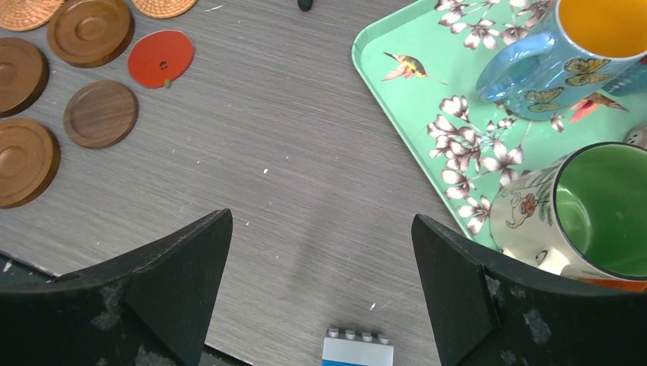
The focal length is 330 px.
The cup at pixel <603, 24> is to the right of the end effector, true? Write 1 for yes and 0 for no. 1
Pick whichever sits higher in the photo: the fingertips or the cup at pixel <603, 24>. The cup at pixel <603, 24> is higher in the photo.
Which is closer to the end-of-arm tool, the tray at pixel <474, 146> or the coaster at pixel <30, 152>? The tray sits closer.
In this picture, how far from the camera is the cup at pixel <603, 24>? It's 0.299 m away.
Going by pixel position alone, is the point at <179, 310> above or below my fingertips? The point at <179, 310> appears below the fingertips in the picture.
